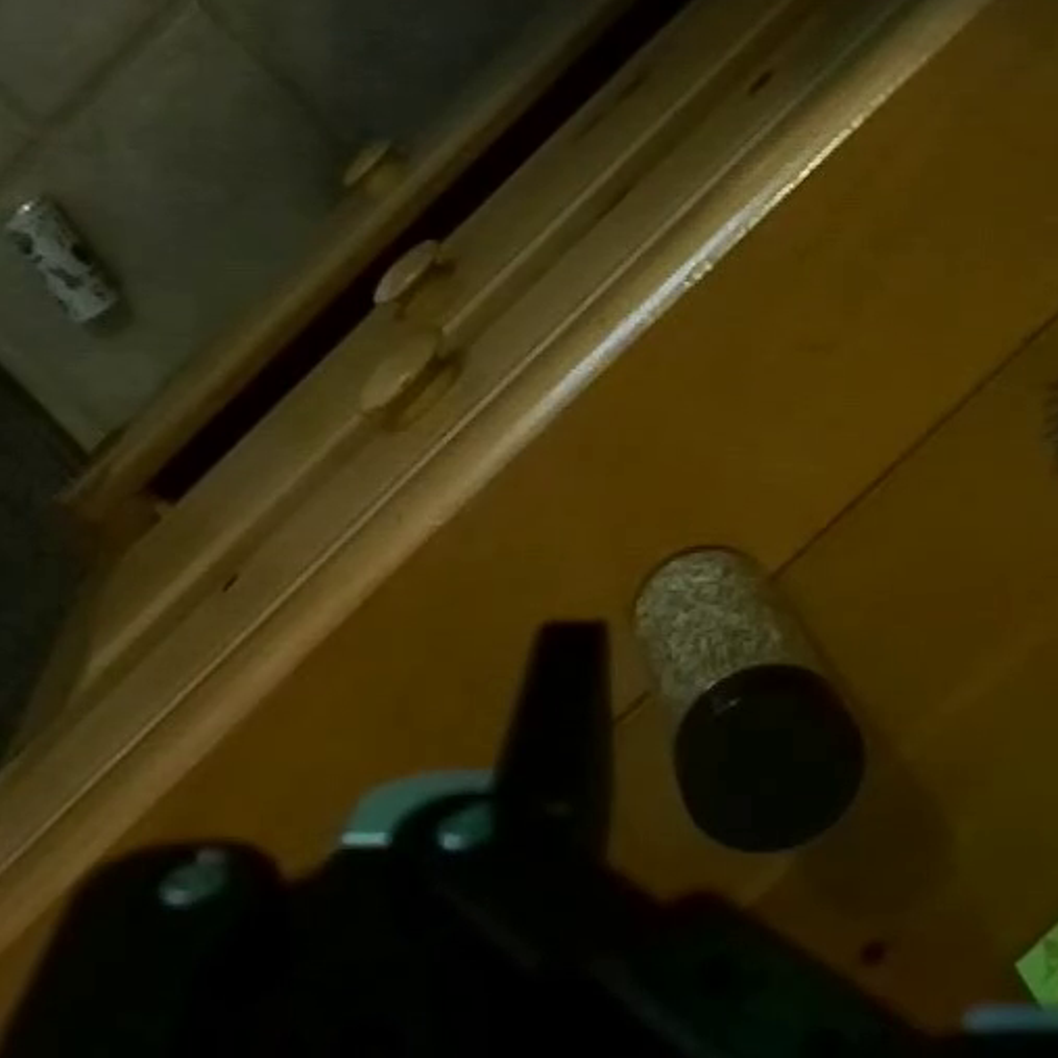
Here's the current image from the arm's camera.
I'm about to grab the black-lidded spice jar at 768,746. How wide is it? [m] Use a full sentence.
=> To fit around the black-lidded spice jar at 768,746, the fingers should spread 0.038 m.
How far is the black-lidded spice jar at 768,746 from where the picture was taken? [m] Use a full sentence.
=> The distance from the camera to the black-lidded spice jar at 768,746 is 0.362 m.
